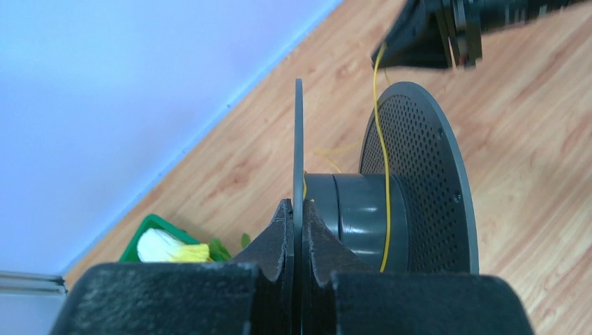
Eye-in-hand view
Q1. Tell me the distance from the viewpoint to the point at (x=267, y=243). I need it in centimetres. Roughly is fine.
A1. Approximately 9 centimetres.

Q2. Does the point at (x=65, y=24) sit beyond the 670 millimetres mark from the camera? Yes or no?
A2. No.

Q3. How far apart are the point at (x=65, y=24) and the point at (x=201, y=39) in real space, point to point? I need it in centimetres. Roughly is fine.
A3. Approximately 21 centimetres.

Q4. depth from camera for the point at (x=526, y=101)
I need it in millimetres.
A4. Approximately 482 millimetres.

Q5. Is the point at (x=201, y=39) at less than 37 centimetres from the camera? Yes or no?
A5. No.

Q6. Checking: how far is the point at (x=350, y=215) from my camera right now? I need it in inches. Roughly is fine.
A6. Approximately 6 inches.

